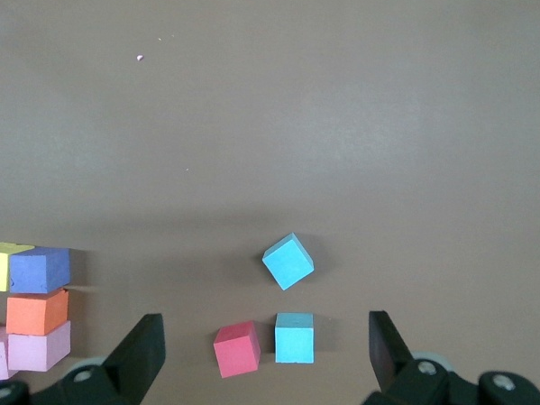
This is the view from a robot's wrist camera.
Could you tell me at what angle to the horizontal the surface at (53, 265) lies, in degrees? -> 88 degrees.
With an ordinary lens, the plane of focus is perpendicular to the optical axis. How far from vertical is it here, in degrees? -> 83 degrees.
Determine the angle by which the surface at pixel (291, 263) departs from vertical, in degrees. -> 89 degrees.
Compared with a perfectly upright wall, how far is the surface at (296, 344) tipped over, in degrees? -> 89 degrees.
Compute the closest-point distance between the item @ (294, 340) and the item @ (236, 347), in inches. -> 1 inch.
